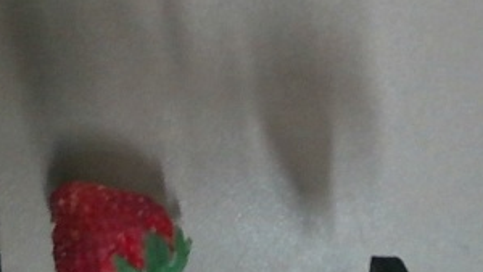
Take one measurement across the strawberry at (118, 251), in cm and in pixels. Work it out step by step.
True span: about 3.1 cm
Endpoints: (53, 257), (188, 245)
Apparent span = sqrt((188 - 53)^2 + (257 - 245)^2) = 136 px
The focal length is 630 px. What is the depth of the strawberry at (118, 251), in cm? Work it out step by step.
Distance = focal length * true span / apparent span = 630 * 3.1 / 136 = 14.4 cm
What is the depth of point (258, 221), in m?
0.167
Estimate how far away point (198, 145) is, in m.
0.161
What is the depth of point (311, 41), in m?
0.158
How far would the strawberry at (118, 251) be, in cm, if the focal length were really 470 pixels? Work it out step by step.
Distance = focal length * true span / apparent span = 470 * 3.1 / 136 = 10.7 cm
